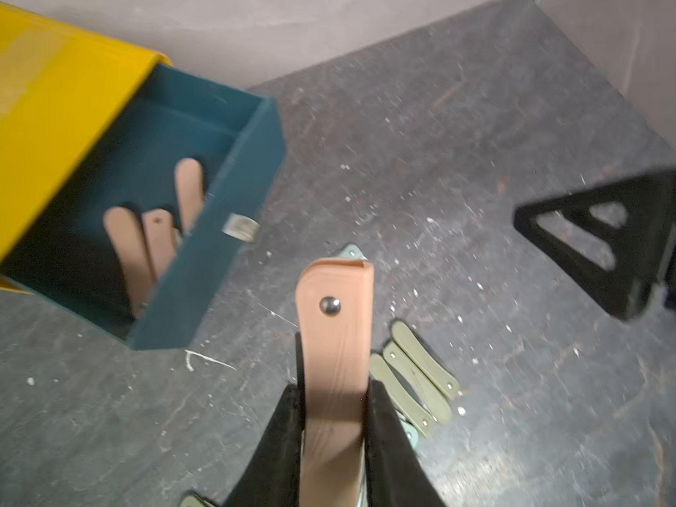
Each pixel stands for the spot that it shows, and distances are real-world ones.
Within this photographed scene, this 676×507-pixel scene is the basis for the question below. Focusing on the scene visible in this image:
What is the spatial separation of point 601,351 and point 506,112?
0.34m

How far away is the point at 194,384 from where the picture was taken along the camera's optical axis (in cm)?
35.4

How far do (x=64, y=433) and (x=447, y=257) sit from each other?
518 mm

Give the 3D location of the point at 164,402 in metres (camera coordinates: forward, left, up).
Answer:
(0.349, 0.211, -0.169)

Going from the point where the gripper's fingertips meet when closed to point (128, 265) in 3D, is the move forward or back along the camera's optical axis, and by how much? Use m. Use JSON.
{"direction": "forward", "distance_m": 0.138}

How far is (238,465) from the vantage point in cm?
32.8

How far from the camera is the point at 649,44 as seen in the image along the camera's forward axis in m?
0.45

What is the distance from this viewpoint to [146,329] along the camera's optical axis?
0.17 m

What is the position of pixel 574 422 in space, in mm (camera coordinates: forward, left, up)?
(328, -265, -177)

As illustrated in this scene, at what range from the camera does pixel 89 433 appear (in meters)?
0.34

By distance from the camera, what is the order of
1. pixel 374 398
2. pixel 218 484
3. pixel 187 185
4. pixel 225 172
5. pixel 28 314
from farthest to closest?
pixel 28 314, pixel 218 484, pixel 187 185, pixel 225 172, pixel 374 398

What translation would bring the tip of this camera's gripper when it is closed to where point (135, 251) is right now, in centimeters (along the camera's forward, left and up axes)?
(14.0, 16.9, 4.9)

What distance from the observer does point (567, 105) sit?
1.494ft

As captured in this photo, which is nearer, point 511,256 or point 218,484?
point 218,484

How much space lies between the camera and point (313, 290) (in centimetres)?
7.5

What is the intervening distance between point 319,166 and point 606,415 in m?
0.46

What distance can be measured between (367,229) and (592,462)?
34.7 cm

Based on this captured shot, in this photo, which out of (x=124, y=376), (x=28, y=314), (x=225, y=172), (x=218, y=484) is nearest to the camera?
(x=225, y=172)

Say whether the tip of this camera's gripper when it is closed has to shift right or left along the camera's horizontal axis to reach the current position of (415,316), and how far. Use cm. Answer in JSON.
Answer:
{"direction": "right", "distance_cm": 10.0}

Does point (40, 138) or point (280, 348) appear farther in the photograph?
point (280, 348)

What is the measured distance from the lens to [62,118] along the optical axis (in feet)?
0.66

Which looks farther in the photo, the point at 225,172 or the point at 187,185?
the point at 187,185

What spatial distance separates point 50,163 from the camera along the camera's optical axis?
0.624ft

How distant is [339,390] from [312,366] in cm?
1.1

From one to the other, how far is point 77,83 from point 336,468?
0.974ft

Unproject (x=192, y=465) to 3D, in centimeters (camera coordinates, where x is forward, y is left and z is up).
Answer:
(32.9, 16.5, -22.6)

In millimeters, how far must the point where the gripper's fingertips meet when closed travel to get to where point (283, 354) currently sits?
280
